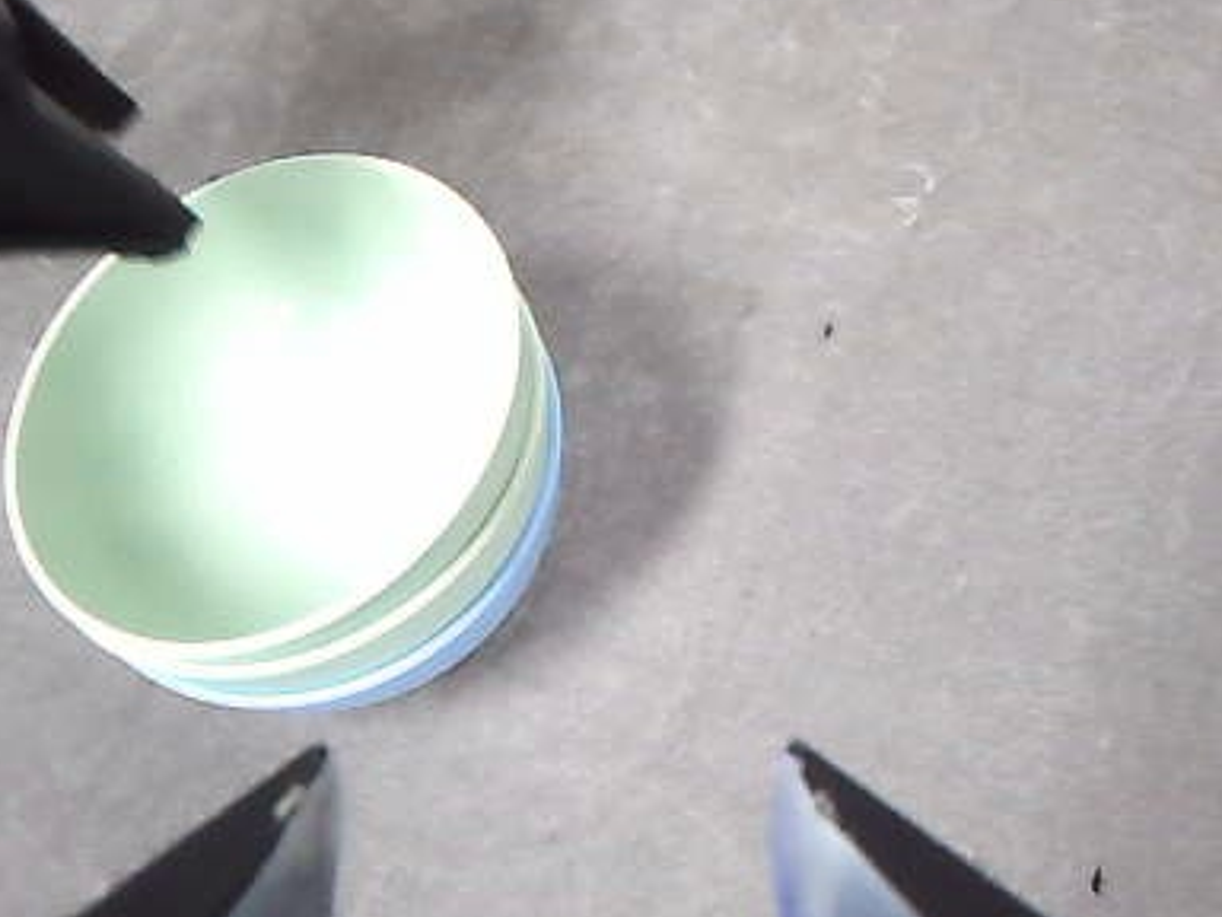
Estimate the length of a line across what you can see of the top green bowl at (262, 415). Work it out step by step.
Actual size ~ 13.3 cm
Opposite edges: (36, 582), (491, 240)
Size in the image = sqrt((491 - 36)**2 + (582 - 240)**2) = 569 px
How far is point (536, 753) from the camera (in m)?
0.38
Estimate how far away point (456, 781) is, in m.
0.38
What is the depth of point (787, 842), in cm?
12.2
